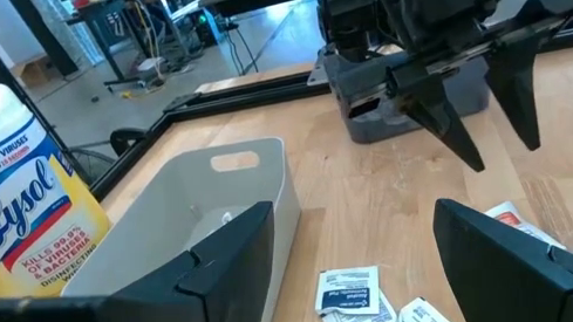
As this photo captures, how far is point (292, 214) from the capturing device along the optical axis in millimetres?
368

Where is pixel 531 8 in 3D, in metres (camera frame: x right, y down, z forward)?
(0.170, -0.106, 0.245)

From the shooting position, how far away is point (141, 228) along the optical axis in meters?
0.364

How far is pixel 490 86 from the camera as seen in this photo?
0.278 metres

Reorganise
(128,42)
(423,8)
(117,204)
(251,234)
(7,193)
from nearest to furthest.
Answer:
(251,234) < (423,8) < (7,193) < (117,204) < (128,42)

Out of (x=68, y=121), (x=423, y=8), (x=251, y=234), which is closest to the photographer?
(x=251, y=234)

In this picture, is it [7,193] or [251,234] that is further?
[7,193]

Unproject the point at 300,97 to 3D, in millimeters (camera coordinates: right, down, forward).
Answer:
(25, -109, 649)

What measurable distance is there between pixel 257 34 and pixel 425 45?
4048 millimetres

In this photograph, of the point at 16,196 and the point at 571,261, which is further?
the point at 16,196

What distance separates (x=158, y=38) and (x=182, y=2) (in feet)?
1.969

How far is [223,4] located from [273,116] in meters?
0.600

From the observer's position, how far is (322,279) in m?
0.319

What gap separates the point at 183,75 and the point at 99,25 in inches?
53.25

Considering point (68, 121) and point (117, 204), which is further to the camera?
point (68, 121)

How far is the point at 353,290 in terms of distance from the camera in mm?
298

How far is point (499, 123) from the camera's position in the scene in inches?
16.25

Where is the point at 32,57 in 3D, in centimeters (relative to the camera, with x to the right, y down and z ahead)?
(-293.9, -120.1, 456.3)

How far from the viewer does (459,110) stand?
1.455ft

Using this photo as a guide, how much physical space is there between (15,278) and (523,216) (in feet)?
1.376

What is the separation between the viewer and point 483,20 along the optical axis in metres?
0.250

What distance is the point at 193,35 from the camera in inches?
186.04

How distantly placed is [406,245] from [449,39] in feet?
0.563
